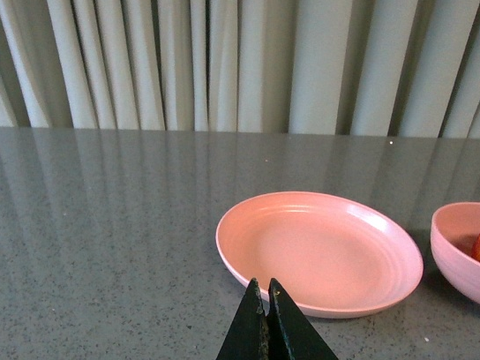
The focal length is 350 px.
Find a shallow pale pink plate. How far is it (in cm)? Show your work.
Pixel: (343, 259)
Edges: (220, 221), (415, 286)
Size in the image = √((415 − 220)² + (286 − 221)²) = 206 px
Physical size ≈ 18.8 cm
Depth = focal length × physical size ÷ size in the image = 350 × 18.8 ÷ 206 = 31.9 cm
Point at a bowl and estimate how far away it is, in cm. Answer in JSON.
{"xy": [457, 222], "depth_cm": 35.8}
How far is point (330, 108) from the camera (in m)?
0.70
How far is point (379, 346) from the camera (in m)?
0.27
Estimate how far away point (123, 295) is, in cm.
31.0
